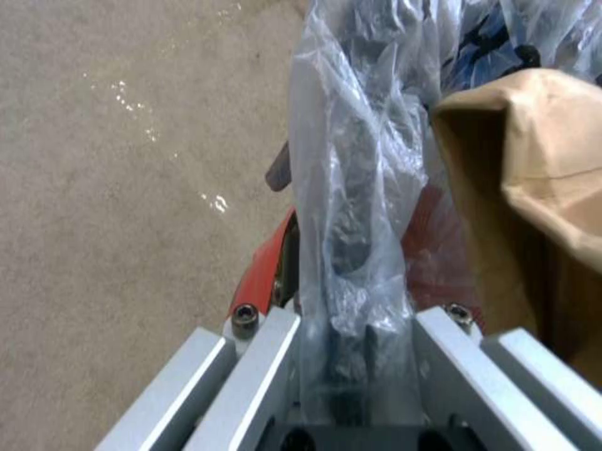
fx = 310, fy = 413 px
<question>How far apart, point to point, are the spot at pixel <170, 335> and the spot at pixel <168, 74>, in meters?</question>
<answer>0.421 meters</answer>
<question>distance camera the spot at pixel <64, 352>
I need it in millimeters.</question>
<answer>389 millimeters</answer>
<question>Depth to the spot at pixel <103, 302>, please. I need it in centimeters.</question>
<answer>43.1 centimeters</answer>
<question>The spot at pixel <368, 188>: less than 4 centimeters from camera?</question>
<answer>no</answer>
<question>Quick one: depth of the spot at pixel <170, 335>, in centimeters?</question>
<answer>45.9 centimeters</answer>
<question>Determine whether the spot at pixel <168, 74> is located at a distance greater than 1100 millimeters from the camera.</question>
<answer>no</answer>
